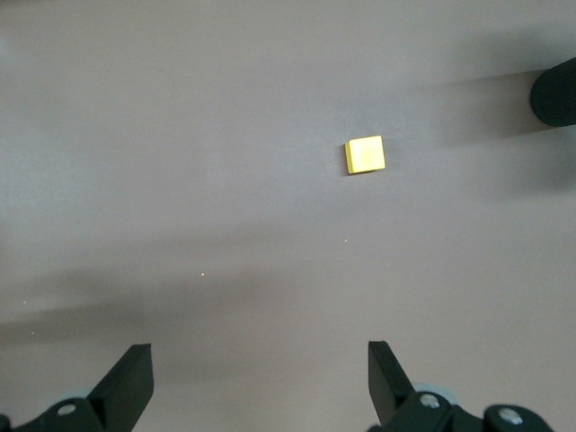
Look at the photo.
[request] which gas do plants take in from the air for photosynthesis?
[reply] carbon dioxide
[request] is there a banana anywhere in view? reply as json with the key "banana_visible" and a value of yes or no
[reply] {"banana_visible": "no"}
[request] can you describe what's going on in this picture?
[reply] a small yellow block sits by itself on a smooth grey surface. two black gripper fingers poke in from the bottom corners, and a dark rounded object is partly visible at the right edge. there are some soft shadows across the surface.
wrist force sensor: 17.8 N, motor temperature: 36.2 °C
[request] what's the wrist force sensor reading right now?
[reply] the wrist force sensor reads 17.8 N.
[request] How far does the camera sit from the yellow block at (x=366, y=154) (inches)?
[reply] Roughly 21.8in.
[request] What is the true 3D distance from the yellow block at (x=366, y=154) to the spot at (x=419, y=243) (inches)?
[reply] It comes to 7.1in.
